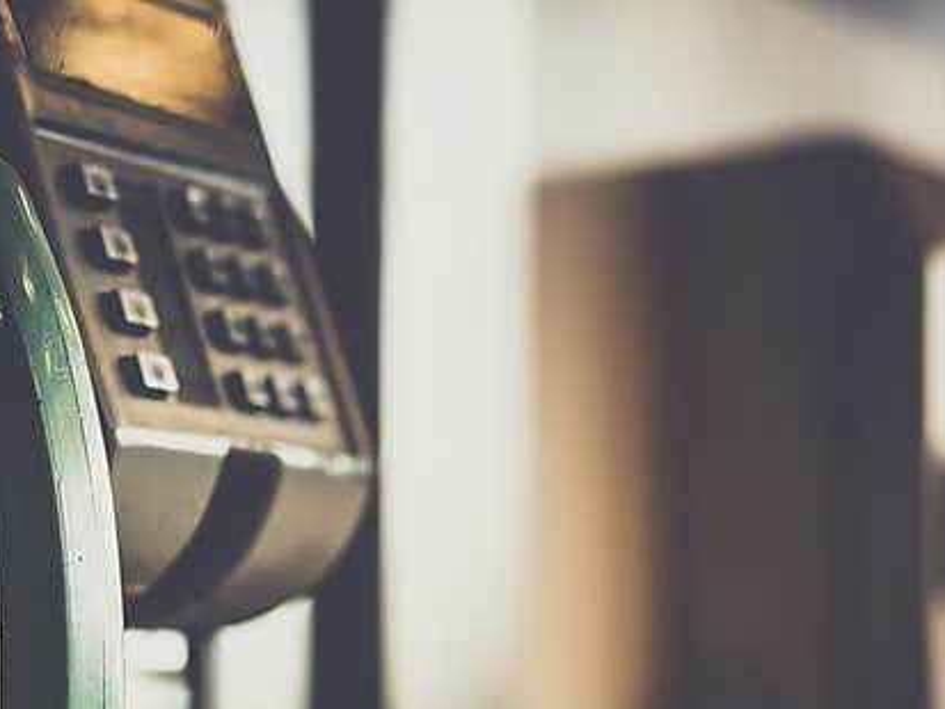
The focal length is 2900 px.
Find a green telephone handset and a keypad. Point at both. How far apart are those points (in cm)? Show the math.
Green telephone handset: pixel (28, 408), depth ≈ 58.7 cm
Keypad: pixel (197, 307), depth ≈ 64.2 cm
Gap in the image plane ≈ 4.5 cm
Depth gap = 64.2 − 58.7 = 5.5 cm
Straight-line distance = √(gap in the image plane² + depth gap²) = √(4.5² + 5.5²) = 7.1 cm
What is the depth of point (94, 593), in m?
0.591
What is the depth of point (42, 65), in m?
0.633
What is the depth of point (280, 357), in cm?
65.5
